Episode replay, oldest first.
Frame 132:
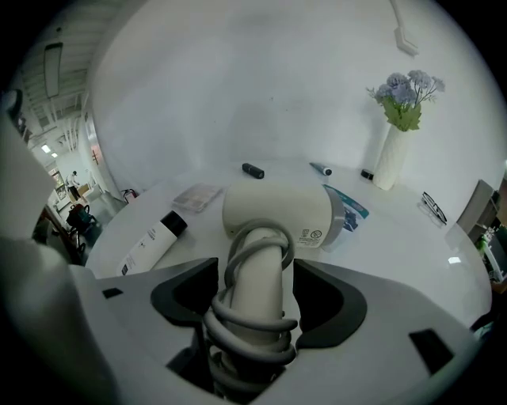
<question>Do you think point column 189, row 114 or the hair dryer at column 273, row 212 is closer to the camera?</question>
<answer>hair dryer at column 273, row 212</answer>
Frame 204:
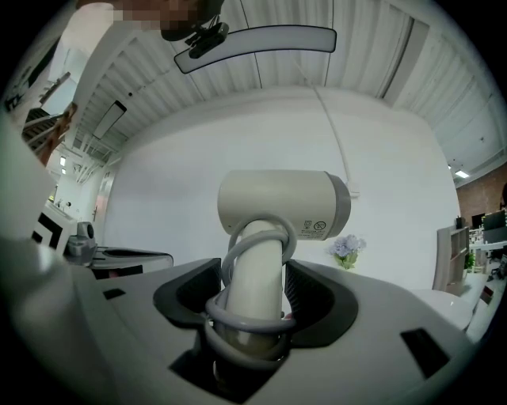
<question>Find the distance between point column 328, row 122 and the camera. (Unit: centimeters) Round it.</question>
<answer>77</answer>
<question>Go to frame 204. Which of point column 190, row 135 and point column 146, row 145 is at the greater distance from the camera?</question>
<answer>point column 146, row 145</answer>
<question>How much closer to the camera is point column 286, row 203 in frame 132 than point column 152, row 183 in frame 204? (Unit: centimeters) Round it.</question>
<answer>89</answer>
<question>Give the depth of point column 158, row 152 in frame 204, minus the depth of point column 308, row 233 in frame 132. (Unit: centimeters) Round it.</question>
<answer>101</answer>
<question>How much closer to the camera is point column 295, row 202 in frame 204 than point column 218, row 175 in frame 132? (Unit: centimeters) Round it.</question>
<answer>22</answer>
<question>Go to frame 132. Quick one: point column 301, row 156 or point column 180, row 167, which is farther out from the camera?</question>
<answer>point column 180, row 167</answer>
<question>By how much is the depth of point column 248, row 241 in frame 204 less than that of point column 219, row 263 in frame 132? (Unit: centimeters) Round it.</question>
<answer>4</answer>
